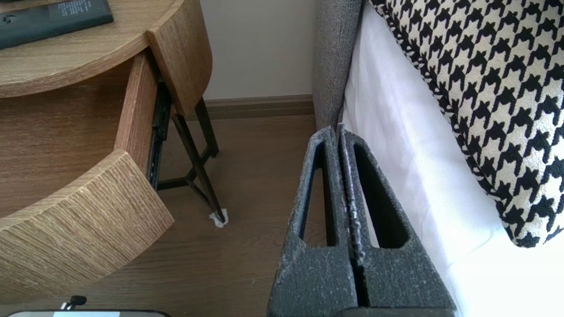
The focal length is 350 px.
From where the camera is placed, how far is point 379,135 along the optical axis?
41.4 cm

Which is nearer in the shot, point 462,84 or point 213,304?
point 462,84

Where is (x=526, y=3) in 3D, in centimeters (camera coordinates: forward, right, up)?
(25.8, 19.4, 12.3)

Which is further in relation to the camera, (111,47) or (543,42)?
(111,47)

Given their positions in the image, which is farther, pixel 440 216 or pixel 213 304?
pixel 213 304

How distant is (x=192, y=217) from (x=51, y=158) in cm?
63.5

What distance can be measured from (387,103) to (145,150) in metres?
0.281

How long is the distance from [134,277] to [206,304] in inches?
9.04

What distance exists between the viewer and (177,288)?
964 mm

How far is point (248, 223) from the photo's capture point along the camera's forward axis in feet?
3.480

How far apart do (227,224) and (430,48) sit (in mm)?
878

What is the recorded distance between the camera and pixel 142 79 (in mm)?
436

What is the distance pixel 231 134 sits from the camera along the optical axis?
49.39 inches

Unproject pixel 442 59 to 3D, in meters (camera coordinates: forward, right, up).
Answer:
(0.287, 0.138, 0.085)

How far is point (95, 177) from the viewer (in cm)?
31.4

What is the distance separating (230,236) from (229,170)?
23.5 centimetres

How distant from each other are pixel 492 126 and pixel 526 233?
3.16 inches

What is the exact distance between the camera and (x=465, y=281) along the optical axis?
10.32 inches

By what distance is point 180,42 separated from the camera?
485mm

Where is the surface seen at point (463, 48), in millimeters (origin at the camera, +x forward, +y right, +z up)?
(275, 150, 91)

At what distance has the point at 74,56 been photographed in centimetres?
40.8

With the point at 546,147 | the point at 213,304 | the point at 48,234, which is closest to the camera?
the point at 546,147

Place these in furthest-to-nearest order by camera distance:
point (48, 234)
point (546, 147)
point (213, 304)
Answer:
point (213, 304)
point (48, 234)
point (546, 147)
